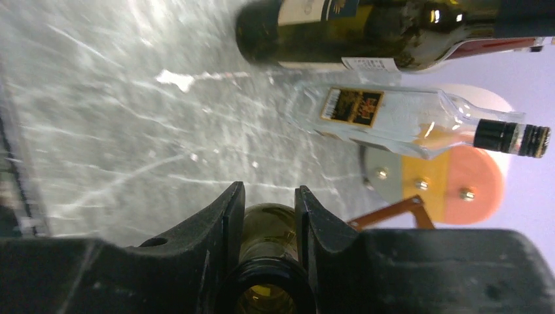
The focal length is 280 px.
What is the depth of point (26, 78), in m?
0.195
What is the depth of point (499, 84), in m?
0.573
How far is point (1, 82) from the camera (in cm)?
18.7
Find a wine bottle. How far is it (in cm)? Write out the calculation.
Position in the image: (411, 121)
Edges: (411, 155), (424, 88)
Size in pixels = sqrt((424 - 411)**2 + (155 - 88)**2) = 68 px
True size ~ 7.2 cm
Depth = focal length * true size / size in pixels = 280 * 7.2 / 68 = 29.6 cm
